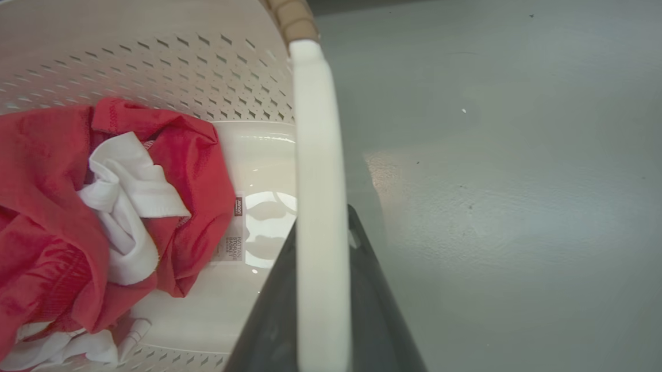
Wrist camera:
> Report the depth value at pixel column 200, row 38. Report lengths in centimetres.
14.3 cm.
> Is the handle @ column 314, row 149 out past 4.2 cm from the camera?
Yep.
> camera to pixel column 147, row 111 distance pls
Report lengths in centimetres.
20.4 cm.
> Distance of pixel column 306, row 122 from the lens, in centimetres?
6.7 cm.
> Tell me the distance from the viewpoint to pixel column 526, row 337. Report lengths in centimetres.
18.2 cm.
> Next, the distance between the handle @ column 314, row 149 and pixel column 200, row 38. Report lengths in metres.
0.117 m.
